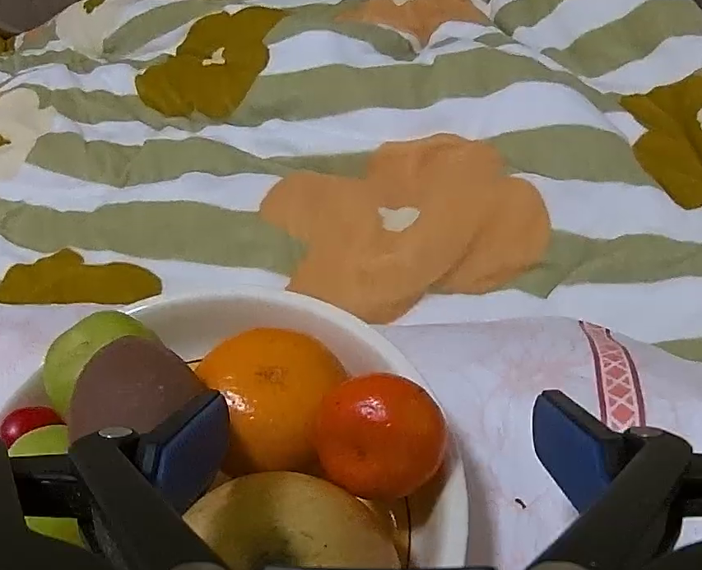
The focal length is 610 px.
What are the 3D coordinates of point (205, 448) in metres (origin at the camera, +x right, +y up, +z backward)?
(-0.029, -0.033, -0.119)

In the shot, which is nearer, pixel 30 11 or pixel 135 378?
pixel 135 378

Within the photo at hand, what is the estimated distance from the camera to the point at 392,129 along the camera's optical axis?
66.3cm

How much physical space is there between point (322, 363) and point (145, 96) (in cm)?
78.3

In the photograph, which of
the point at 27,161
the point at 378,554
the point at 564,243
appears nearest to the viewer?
the point at 378,554

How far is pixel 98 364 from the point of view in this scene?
18.3 centimetres

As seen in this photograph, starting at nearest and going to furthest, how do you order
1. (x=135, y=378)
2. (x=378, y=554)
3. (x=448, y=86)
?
1. (x=378, y=554)
2. (x=135, y=378)
3. (x=448, y=86)

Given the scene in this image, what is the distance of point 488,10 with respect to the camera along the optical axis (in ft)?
3.006

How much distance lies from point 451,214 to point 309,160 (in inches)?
7.58

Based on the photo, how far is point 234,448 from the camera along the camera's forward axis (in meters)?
0.192

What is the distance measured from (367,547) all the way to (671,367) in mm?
161

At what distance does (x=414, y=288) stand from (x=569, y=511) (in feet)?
1.119

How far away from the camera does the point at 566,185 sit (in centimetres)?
54.7

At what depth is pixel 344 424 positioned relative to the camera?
6.93 inches

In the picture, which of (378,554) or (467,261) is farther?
(467,261)

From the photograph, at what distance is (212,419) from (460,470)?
0.090 metres

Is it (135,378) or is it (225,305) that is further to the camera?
(225,305)

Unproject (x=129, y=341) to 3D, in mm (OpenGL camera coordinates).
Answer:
(-71, -19, -189)

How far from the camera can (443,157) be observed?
0.620 metres

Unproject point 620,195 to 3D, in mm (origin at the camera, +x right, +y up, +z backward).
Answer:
(251, 82, -529)

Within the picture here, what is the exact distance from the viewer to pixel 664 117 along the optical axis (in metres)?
0.615

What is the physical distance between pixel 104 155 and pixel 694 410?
0.765m

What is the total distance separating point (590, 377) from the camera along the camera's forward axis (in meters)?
0.231
